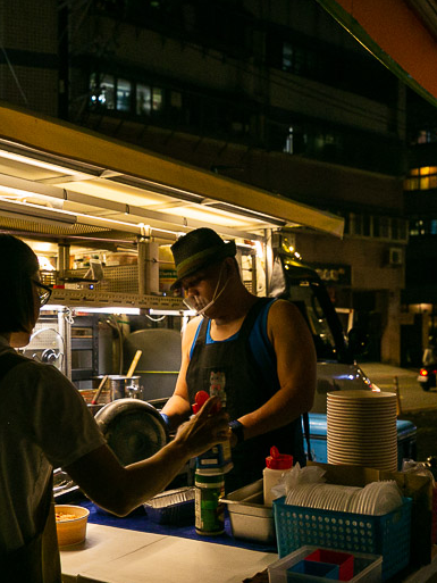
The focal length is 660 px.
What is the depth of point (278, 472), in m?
2.811
